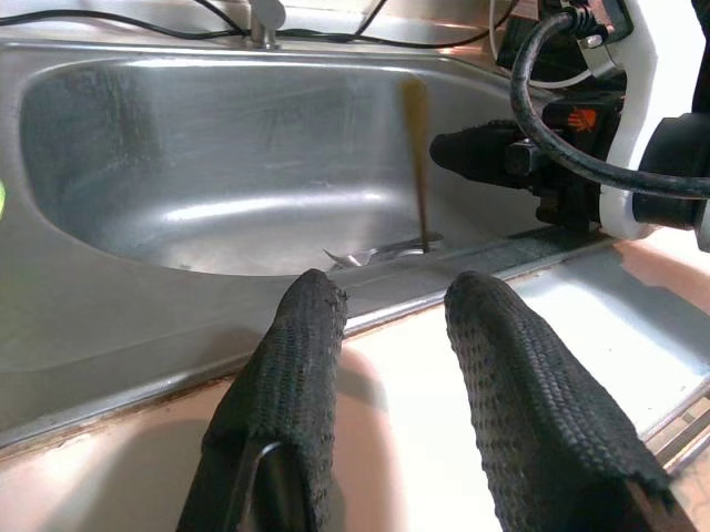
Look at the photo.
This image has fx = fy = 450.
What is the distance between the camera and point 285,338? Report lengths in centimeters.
7.3
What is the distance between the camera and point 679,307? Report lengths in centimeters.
18.3
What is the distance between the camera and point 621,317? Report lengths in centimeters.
17.4
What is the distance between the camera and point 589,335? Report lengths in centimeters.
16.4
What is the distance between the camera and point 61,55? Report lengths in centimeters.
35.7
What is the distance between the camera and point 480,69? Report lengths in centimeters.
56.8
